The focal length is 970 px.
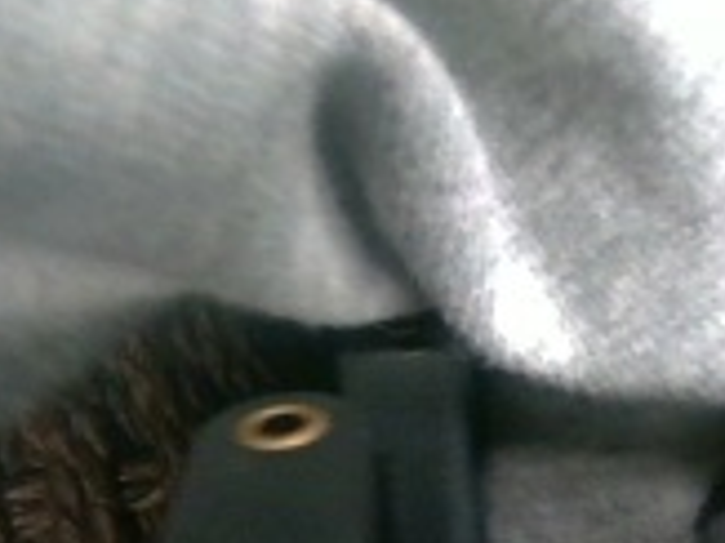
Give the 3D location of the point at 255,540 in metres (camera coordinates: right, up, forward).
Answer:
(-0.007, -0.018, 0.067)

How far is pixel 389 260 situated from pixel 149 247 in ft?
0.068

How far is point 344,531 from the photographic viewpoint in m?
0.067

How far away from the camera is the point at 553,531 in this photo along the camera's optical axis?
89 mm

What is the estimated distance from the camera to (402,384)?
0.082m

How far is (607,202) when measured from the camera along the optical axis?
0.080m

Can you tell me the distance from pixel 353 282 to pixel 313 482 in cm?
2.1

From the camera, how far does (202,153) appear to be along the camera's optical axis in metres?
0.083

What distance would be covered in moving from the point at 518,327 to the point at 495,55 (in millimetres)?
23

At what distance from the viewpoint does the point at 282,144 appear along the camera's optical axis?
3.26 inches

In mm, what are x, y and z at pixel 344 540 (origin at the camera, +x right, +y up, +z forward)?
(-1, -18, 66)

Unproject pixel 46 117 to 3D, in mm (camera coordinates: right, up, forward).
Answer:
(-24, 12, 84)

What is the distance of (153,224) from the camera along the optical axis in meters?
0.088

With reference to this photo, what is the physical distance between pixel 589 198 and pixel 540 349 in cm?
1.4

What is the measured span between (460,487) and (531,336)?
0.014 meters

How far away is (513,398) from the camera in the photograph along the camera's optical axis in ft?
0.282

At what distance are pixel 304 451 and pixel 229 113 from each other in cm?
2.8

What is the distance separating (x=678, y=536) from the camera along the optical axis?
3.56 inches
